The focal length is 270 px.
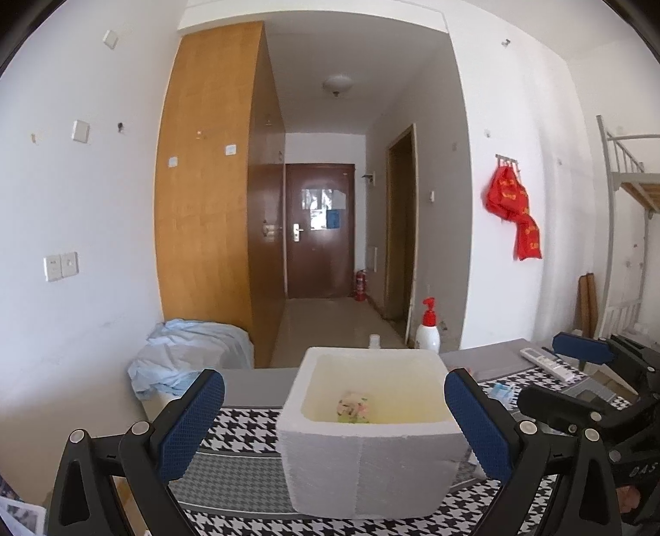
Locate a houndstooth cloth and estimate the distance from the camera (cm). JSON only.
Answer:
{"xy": [254, 463], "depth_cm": 30.2}

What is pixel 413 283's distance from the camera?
2256mm

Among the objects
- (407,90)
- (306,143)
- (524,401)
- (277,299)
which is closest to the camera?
(524,401)

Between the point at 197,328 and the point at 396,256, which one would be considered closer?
the point at 197,328

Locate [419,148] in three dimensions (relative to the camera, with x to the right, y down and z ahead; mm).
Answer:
(747, -1026, 2013)

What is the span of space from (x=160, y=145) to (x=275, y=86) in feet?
5.064

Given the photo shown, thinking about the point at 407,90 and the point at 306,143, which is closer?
the point at 407,90

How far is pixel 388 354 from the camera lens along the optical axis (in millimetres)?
339

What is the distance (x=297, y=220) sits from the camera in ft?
12.704

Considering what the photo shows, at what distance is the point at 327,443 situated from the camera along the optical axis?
0.616ft

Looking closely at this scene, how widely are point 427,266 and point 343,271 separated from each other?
2.120 metres

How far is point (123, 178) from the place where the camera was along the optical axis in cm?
95.7

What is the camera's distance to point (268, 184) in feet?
7.104

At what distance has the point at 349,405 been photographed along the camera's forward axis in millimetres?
333

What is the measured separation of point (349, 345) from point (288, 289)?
1.827 m

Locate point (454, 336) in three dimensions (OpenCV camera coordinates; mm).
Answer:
(818, 436, 1578)

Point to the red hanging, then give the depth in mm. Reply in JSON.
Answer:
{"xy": [516, 208], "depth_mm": 1263}

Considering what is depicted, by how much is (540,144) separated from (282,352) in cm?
275.3

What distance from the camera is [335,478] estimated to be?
0.638ft
